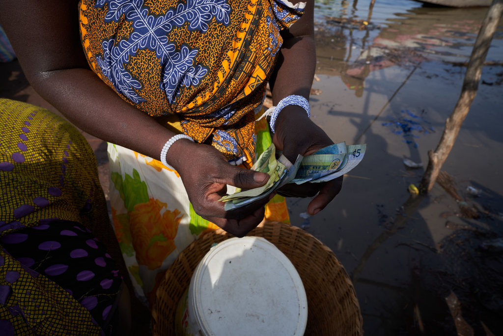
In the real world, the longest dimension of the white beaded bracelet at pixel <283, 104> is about 6.8 cm.
